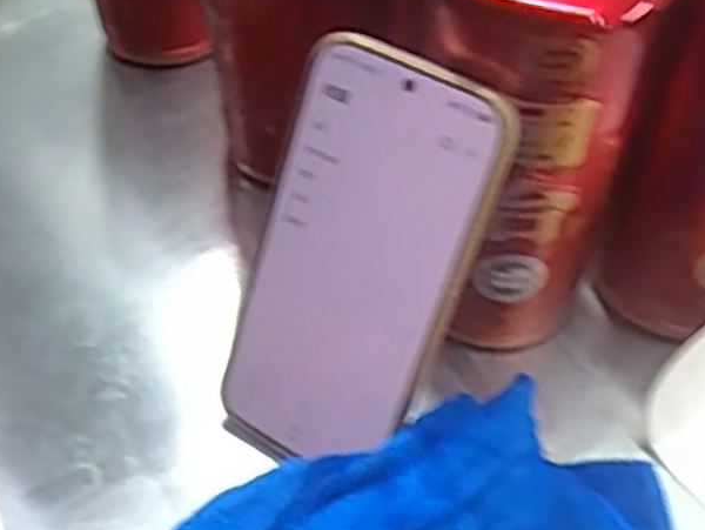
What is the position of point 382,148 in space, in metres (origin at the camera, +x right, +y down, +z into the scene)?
(0.010, -0.039, 0.298)

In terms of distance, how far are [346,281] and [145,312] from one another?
0.393 ft

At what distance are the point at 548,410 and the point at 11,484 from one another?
212 millimetres

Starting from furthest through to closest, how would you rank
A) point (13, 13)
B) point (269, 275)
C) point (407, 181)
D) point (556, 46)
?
point (13, 13) > point (269, 275) > point (407, 181) > point (556, 46)

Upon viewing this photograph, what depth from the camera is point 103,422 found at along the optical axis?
364 mm

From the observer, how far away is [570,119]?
0.285 metres

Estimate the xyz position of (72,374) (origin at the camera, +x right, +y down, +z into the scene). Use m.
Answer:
(-0.118, 0.046, 0.379)

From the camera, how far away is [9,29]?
0.648 meters

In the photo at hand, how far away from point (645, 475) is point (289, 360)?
0.462 feet

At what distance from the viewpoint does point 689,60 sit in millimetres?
304

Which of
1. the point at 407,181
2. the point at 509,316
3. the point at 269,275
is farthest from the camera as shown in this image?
the point at 509,316

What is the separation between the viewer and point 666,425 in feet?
1.134

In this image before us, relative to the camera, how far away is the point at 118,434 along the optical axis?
0.362 metres

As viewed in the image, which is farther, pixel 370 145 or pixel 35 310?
pixel 35 310

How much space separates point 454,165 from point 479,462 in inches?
4.23

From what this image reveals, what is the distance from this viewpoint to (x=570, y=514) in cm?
32.4

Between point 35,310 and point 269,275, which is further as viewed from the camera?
point 35,310

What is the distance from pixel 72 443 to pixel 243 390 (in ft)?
0.237

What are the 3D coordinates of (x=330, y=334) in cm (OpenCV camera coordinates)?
(-0.8, 2.6, 33.2)

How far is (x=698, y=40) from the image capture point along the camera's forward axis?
29.7 cm

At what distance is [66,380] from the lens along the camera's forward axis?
37.8cm

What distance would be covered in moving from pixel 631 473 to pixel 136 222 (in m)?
0.257

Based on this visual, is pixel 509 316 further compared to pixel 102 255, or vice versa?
pixel 102 255
